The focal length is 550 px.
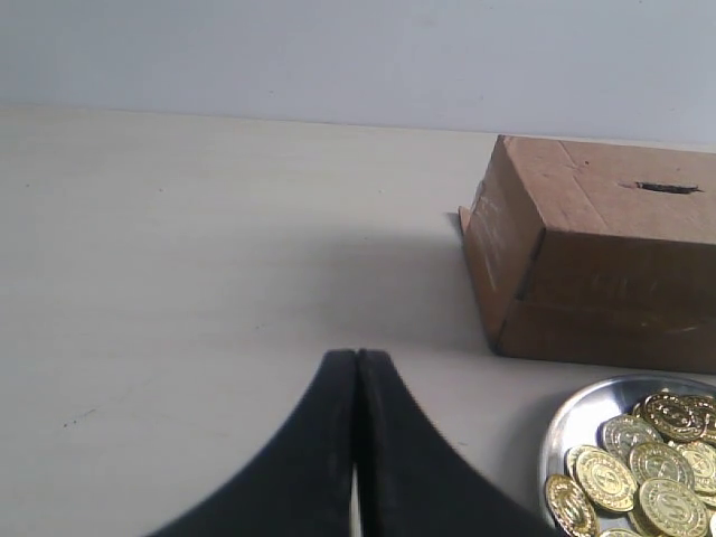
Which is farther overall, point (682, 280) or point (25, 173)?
point (25, 173)

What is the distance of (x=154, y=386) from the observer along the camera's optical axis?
0.327 metres

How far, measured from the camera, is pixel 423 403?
33.5 centimetres

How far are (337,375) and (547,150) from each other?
350 mm

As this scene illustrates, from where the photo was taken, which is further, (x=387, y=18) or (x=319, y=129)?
(x=319, y=129)

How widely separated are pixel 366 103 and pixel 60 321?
1.407ft

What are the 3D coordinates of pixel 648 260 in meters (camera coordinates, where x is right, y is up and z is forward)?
(0.170, -0.010, 0.324)

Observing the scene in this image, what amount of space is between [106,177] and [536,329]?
0.403 meters

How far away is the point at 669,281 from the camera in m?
0.333

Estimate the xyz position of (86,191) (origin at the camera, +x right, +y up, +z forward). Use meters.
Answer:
(-0.240, 0.046, 0.495)

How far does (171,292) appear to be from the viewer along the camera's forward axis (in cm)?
39.5

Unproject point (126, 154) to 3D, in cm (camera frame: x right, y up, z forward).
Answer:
(-23.1, 9.0, 56.0)

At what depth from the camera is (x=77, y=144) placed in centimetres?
56.9

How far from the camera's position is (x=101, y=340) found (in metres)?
0.353

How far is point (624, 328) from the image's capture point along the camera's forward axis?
0.356 meters

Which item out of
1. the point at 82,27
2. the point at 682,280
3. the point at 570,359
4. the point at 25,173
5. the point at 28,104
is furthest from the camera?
the point at 28,104

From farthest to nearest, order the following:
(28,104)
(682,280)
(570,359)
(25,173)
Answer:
(28,104)
(25,173)
(570,359)
(682,280)

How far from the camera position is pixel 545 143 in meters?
0.416

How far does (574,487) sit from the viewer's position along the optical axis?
0.949 feet

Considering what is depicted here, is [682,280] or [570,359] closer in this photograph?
[682,280]

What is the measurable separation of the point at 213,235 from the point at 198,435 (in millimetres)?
194

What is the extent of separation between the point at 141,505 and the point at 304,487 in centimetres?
24.3

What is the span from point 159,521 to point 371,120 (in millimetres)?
519
